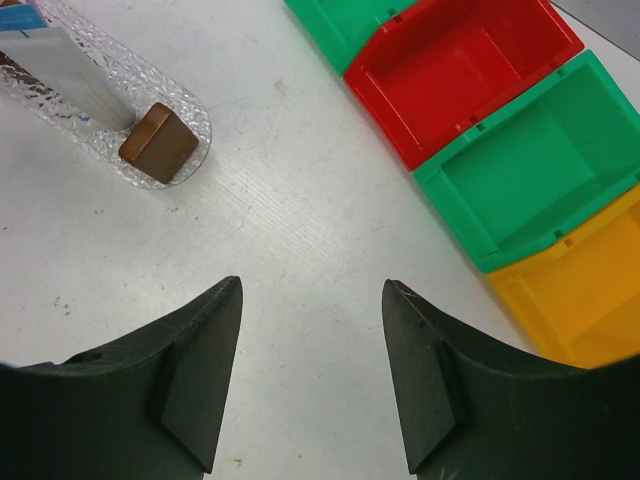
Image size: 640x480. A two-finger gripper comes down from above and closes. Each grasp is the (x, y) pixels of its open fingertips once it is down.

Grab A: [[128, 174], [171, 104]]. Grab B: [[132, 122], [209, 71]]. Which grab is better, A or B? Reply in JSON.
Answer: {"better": "A", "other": "slips"}

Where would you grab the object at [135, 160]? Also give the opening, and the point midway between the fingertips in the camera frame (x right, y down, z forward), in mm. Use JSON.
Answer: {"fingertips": [[118, 167], [200, 121]], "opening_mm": 87, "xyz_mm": [-147, -88, 364]}

